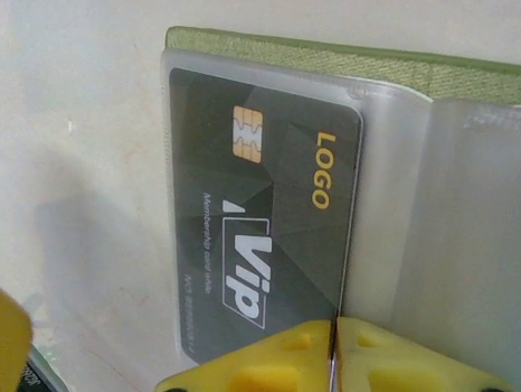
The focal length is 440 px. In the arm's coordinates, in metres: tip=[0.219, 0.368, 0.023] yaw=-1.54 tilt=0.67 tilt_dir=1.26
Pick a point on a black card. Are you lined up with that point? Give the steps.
Black card: pixel (267, 217)
Going straight down, the gripper lands at: (357, 321)
Error right in the image ≈ -0.017 m
Error up in the image ≈ 0.025 m
Image right, in the arm's axes = (cos(yaw), sin(yaw)) = (cos(-1.54), sin(-1.54)) = (0.031, -1.000)
Image up, in the arm's axes = (-sin(yaw), cos(yaw)) = (1.000, 0.031)
Move = error right × image right + error up × image up = -0.017 × (0.031, -1.000) + 0.025 × (1.000, 0.031) = (0.024, 0.018) m
New position = tip + move = (0.219, 0.368) + (0.024, 0.018) = (0.243, 0.386) m
Distance to move = √(0.024² + 0.018²) = 0.030 m
Lined up (within 0.02 m)? 0.030 ≥ 0.02, so no
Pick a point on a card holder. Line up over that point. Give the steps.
Card holder: pixel (508, 81)
Going straight down, the gripper lands at: (357, 321)
Error right in the image ≈ 0.028 m
Error up in the image ≈ 0.055 m
Image right, in the arm's axes = (cos(yaw), sin(yaw)) = (cos(-1.54), sin(-1.54)) = (0.031, -1.000)
Image up, in the arm's axes = (-sin(yaw), cos(yaw)) = (1.000, 0.031)
Move = error right × image right + error up × image up = 0.028 × (0.031, -1.000) + 0.055 × (1.000, 0.031) = (0.056, -0.026) m
New position = tip + move = (0.219, 0.368) + (0.056, -0.026) = (0.275, 0.342) m
Distance to move = √(0.056² + (-0.026)²) = 0.062 m
Lined up already (within 0.02 m)? 0.062 ≥ 0.02, so no
